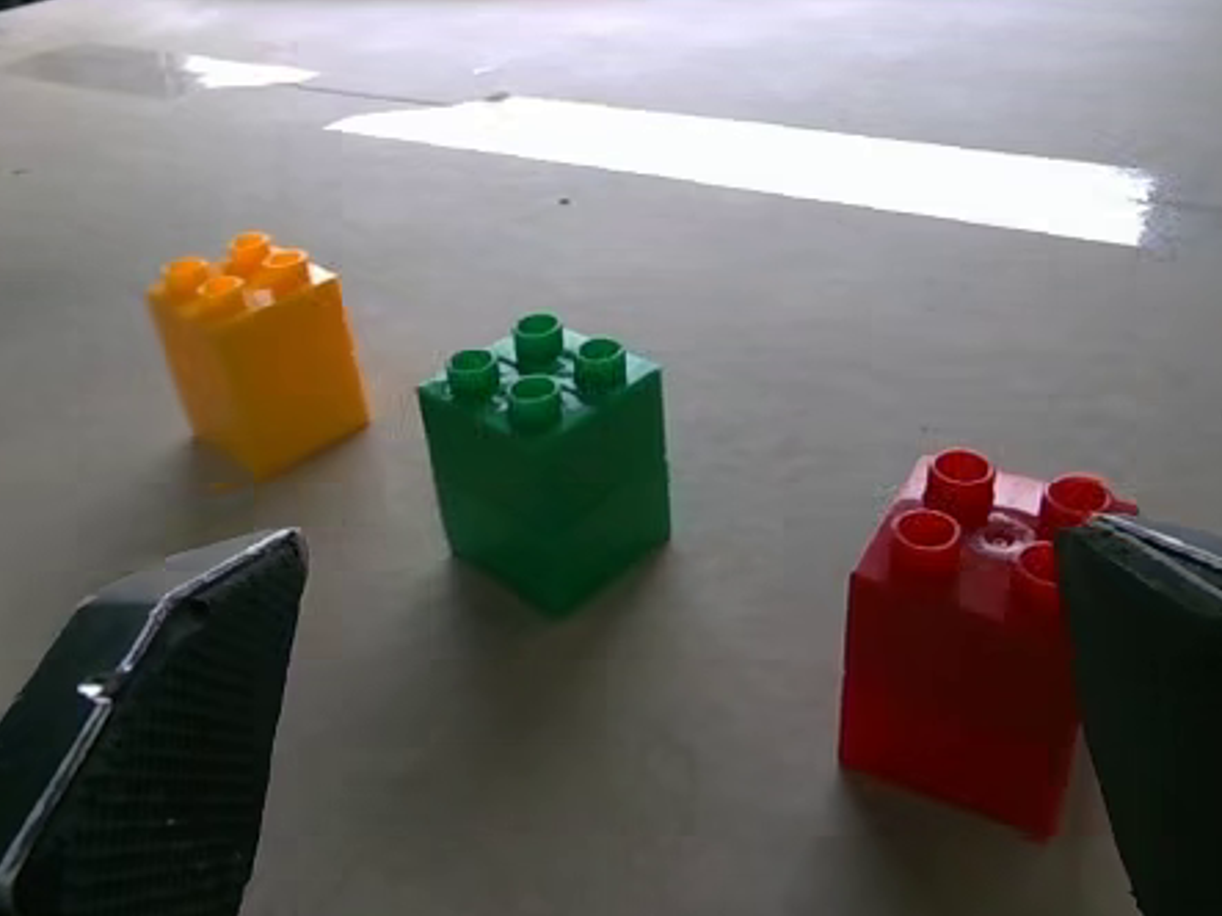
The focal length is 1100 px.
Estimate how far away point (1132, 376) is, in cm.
22.8
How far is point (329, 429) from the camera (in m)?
0.242
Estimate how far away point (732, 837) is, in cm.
14.9
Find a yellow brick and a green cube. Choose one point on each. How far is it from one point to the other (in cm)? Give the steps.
Yellow brick: pixel (255, 329), depth ~ 22.2 cm
Green cube: pixel (547, 453), depth ~ 17.4 cm
Gap across the image ~ 6.6 cm
Depth gap = 22.2 - 17.4 = 4.8 cm
Straight-line distance = sqrt(gap across the image**2 + depth gap**2) = sqrt(6.6**2 + 4.8**2) = 8.2 cm
